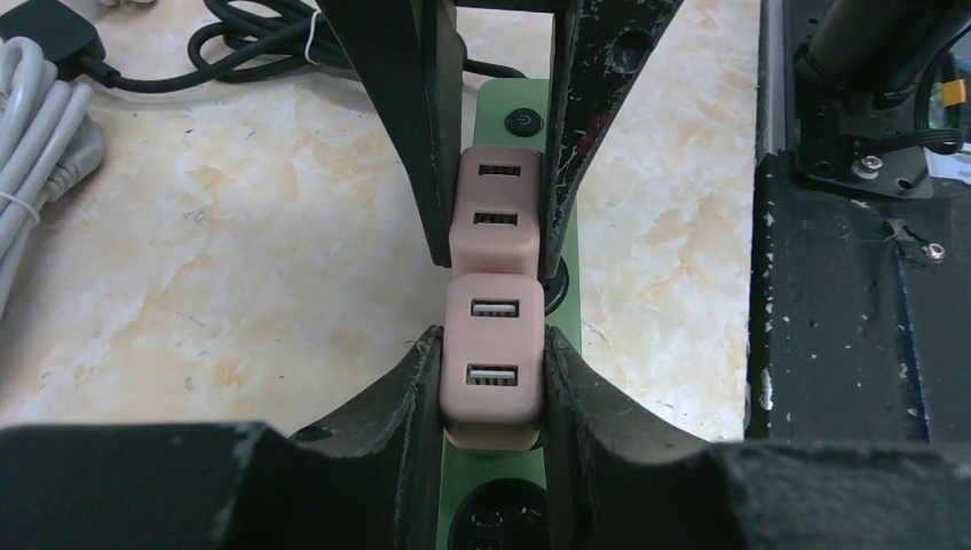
**Question:** I want to know the distance between the gripper fingertips and the green power strip.
A: 1.2 inches
B: 1.6 inches
**Answer:** B: 1.6 inches

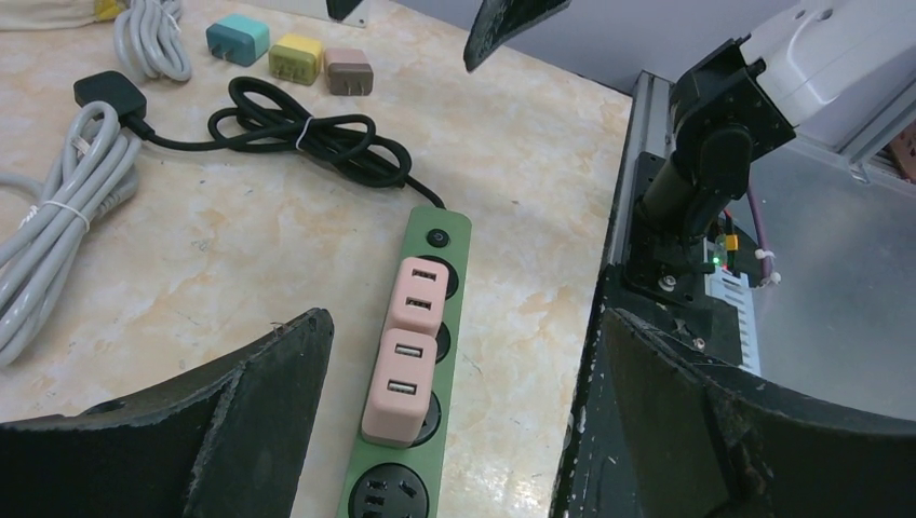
**Question:** I want to know the distance between the gripper fingertips and the teal adapter.
A: 16.5 inches
B: 5.1 inches
C: 9.2 inches
**Answer:** A: 16.5 inches

